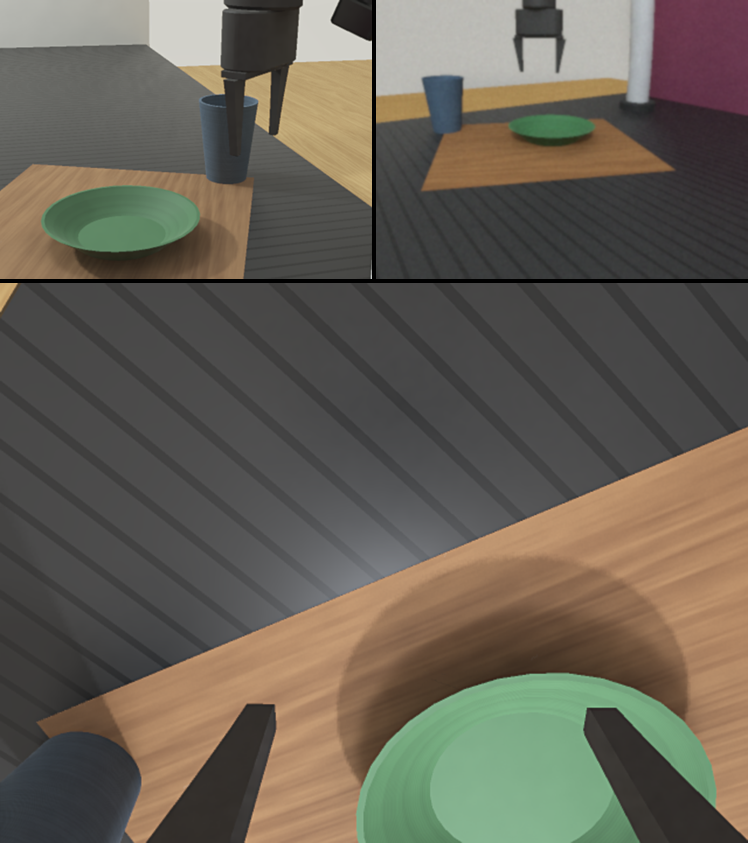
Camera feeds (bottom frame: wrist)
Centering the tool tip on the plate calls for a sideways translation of 5 cm right.
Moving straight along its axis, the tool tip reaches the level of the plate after 10 cm.
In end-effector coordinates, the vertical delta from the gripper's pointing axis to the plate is 10 cm down.
